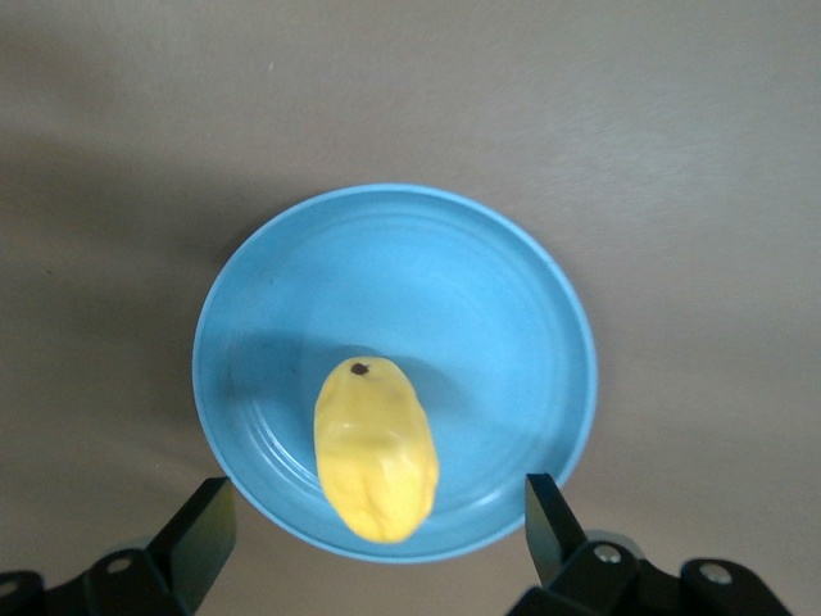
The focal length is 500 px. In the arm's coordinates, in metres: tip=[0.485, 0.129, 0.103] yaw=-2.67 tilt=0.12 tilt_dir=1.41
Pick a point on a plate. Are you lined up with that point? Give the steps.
Plate: pixel (408, 275)
Going straight down, the gripper lands at: (393, 433)
Error right in the picture ~ 0.003 m
Error up in the picture ~ 0.058 m
Picture right, in the arm's axes = (cos(yaw), sin(yaw)) = (cos(-2.67), sin(-2.67)) = (-0.891, -0.454)
Picture up, in the arm's axes = (-sin(yaw), cos(yaw)) = (0.454, -0.891)
Move = error right * picture right + error up * picture up = 0.003 * (-0.891, -0.454) + 0.058 * (0.454, -0.891) = (0.024, -0.053) m
Goal = tip + move = (0.485, 0.129) + (0.024, -0.053) = (0.509, 0.076) m
Length of the move = sqrt(0.024**2 + (-0.053)**2) = 0.058 m
Lined up (within 0.02 m)? 0.058 >= 0.02, so no
